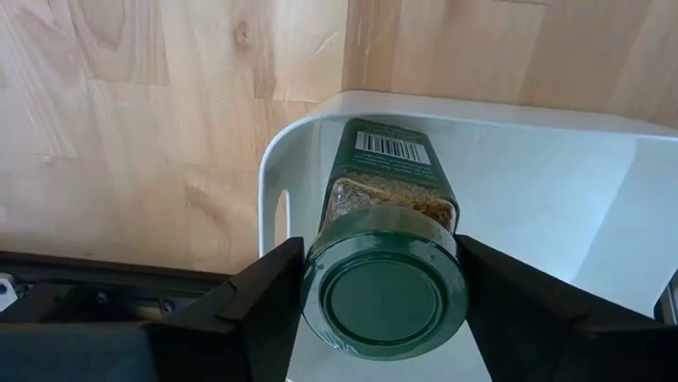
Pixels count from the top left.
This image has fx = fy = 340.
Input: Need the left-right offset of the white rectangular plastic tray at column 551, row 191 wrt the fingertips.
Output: 114mm to the right.
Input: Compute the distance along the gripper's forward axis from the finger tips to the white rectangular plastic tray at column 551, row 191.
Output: About 95mm.
